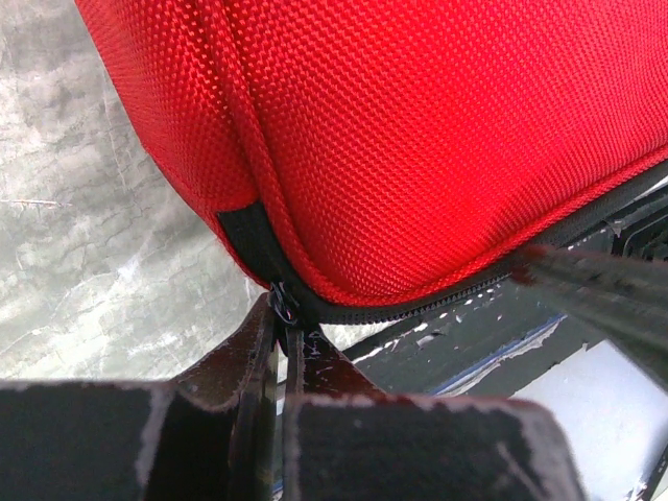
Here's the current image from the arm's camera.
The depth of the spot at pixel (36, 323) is 163mm.
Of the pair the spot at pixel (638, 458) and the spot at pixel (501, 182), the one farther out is the spot at pixel (638, 458).
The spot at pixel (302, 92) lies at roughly 85mm from the camera.
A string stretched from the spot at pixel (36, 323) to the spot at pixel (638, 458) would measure 761mm.
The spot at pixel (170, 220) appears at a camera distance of 177mm.
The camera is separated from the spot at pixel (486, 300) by 311mm.
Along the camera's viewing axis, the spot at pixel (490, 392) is 346mm out.
